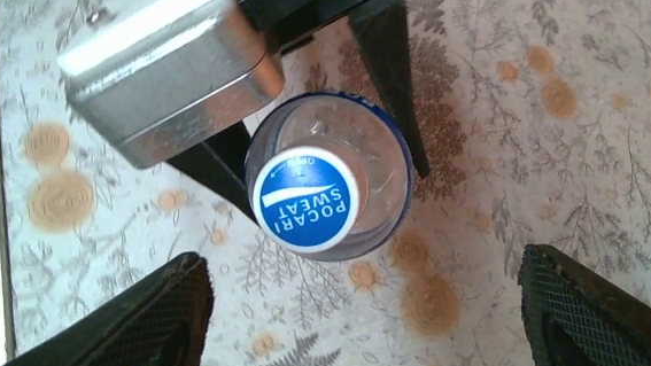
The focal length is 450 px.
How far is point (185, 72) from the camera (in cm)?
9.1
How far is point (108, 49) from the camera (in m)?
0.09
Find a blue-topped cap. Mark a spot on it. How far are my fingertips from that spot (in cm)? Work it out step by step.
Where the fingertips would meet: at (367, 270), depth ≈ 9.6 cm
Blue-topped cap: at (305, 197), depth ≈ 11.6 cm
Ahead = object depth − fingertip depth = 11.6 − 9.6 = 2.0 cm
Right of the fingertips ≈ -1.5 cm
Down from the fingertips ≈ -1.2 cm
Straight-line distance = √(ahead² + right² + down²) = √(2.0² + (-1.5)² + (-1.2)²) = 2.8 cm
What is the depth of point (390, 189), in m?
0.15
